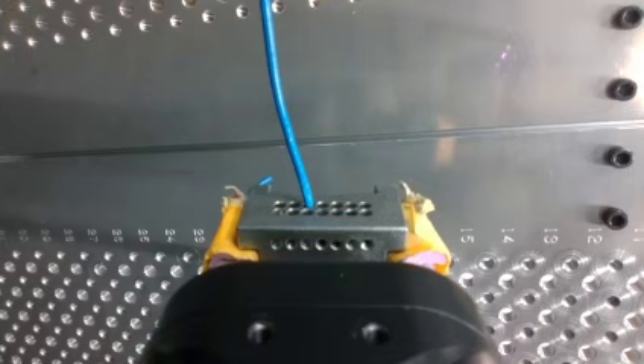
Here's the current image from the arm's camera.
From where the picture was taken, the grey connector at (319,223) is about 115mm away.
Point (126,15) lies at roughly 258mm from the camera.
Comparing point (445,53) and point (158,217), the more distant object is point (158,217).
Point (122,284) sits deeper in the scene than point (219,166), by 44mm.
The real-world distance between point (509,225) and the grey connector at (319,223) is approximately 154mm.
